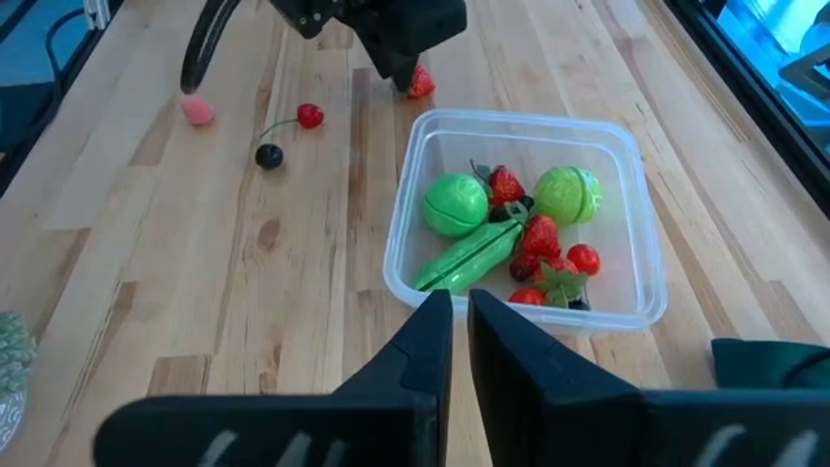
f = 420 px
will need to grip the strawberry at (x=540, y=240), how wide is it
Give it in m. A gripper closing on the strawberry at (x=540, y=240) needs an opening of about 0.027 m.
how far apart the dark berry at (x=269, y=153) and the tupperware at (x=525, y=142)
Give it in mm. Taking depth into account, the dark berry at (x=269, y=153) and the tupperware at (x=525, y=142) are 240 mm apart.
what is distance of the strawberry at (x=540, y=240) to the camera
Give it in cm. In this image, the depth of the strawberry at (x=540, y=240) is roughly 33.3 cm.
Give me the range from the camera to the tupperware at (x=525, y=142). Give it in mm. The distance from the camera to the tupperware at (x=525, y=142) is 398 mm.
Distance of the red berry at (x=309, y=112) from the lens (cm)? From the viewpoint of this photo, the red berry at (x=309, y=112) is 42.2 cm away.
